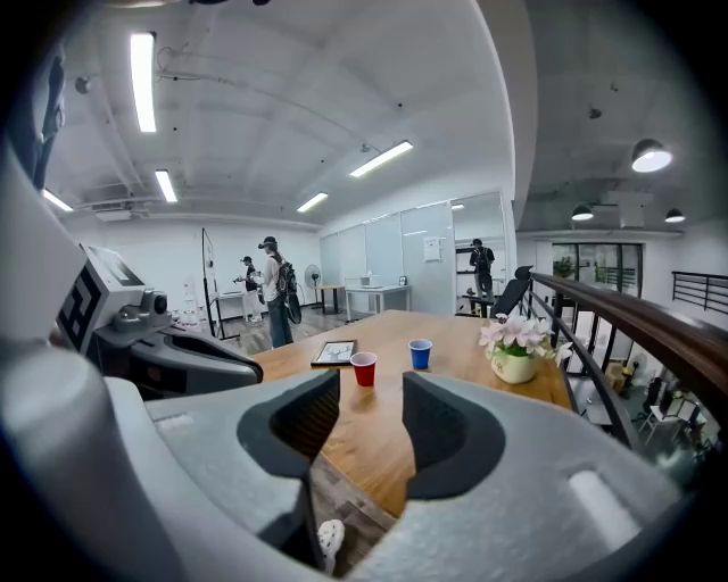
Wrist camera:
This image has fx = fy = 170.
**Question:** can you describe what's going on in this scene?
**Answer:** it's a bright indoor space with white walls, seen from just behind a gripper's open jaws. a wooden table ahead has a couple of cups, a framed picture and a pot of pale flowers on it. a few people in dark caps are standing around in the background, and there's a railing on the right overlooking a lower floor.

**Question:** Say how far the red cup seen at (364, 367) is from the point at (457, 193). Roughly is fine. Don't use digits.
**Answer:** Three hundred forty-nine centimetres.

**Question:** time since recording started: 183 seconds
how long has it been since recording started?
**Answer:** 183 seconds

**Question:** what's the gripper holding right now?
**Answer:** nothing, it's empty

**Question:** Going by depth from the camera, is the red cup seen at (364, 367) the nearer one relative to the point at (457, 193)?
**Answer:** Yes.

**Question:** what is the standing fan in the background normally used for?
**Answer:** it's used to blow air around and keep people cool.

